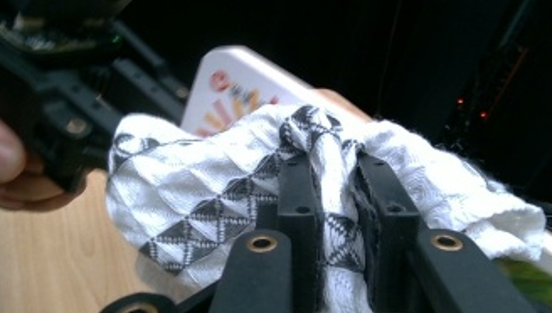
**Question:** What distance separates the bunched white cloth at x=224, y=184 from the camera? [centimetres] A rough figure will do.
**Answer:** I'd estimate 10 cm.

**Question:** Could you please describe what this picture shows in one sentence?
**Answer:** A black gripper is pinching a white quilted cloth with dark patterned bands above a light wooden surface, with a hand, another black device and a white object with colourful markings behind it.

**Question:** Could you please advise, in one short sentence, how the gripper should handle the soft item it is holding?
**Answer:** Please keep a gentle but firm pinch on the folded fabric and move it slowly so that it doesn't slip or snag.

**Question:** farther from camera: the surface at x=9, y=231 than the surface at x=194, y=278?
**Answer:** Yep.

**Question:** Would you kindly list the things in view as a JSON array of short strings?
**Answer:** ["black gripper jaws", "white cloth with dark patterned bands", "white object with colourful markings", "black mechanical device", "person's fingers", "light wooden surface", "small red lights"]

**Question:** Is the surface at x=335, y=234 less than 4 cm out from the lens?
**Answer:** Nope.

